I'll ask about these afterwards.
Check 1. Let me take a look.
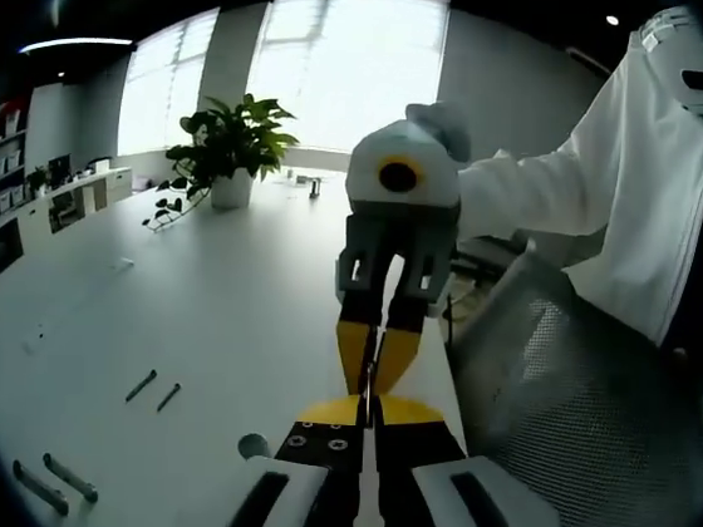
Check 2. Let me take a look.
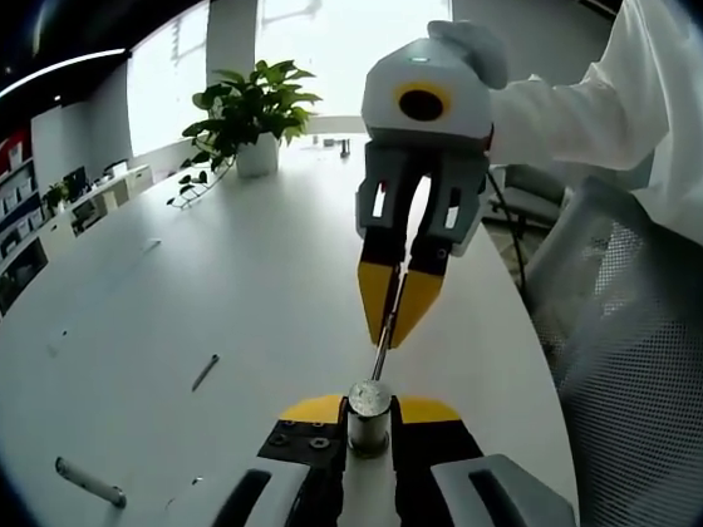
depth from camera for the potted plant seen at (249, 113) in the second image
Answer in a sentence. The camera is 23.9 inches from the potted plant seen at (249, 113) in the second image.
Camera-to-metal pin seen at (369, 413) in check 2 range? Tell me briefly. About 4.1 inches from the camera.
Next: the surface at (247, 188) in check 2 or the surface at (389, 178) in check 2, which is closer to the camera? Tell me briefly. Going with the surface at (389, 178) in check 2.
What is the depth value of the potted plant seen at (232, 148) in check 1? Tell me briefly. Maybe 25.7 inches.
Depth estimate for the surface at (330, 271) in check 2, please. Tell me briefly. 12.0 inches.
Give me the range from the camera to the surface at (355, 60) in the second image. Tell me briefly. It's roughly 71.5 inches from the lens.
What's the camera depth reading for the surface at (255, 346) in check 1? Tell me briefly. Estimated at 11.1 inches.
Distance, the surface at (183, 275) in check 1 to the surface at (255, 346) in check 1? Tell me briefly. Straight line: 8.6 inches.
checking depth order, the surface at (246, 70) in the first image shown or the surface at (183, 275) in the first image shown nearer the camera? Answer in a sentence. The surface at (183, 275) in the first image shown is the nearer one.
